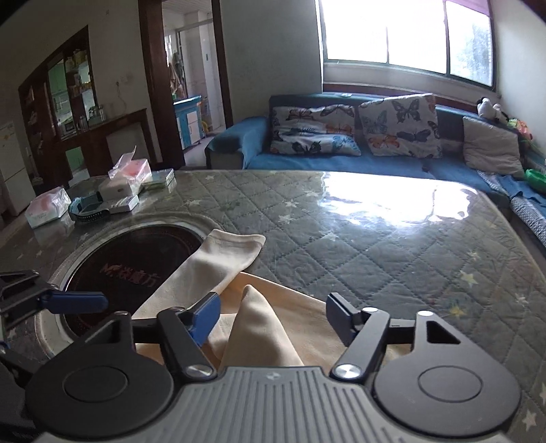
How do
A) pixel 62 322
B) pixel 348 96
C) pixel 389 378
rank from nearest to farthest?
1. pixel 389 378
2. pixel 62 322
3. pixel 348 96

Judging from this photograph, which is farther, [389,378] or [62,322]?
[62,322]

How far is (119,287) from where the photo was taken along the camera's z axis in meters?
0.28

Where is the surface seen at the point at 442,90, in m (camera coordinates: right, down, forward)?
(1.735, -1.484, 1.843)

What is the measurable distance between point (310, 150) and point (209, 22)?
3.42 meters

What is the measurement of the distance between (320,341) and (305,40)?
2.11m

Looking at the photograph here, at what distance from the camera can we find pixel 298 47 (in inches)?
62.42

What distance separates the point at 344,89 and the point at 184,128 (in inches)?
84.12

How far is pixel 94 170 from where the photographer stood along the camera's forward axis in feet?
6.83

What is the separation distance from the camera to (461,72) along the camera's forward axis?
5.672 feet

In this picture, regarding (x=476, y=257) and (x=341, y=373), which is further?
(x=476, y=257)

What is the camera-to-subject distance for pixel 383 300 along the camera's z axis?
0.23m

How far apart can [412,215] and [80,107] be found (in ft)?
12.72

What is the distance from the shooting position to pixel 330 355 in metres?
0.19

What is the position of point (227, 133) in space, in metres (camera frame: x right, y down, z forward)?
(-0.263, -0.594, 1.386)

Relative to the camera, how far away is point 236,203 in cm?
42.4

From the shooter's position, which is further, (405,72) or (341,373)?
(405,72)

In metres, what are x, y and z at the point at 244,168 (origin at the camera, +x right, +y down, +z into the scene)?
(-0.154, -0.369, 1.364)

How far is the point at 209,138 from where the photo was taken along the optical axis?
11.970ft

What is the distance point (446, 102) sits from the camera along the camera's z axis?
1.63m

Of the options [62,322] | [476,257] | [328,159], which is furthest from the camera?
[328,159]

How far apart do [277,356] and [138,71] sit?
2837mm

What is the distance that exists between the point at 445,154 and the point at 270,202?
5.976 feet
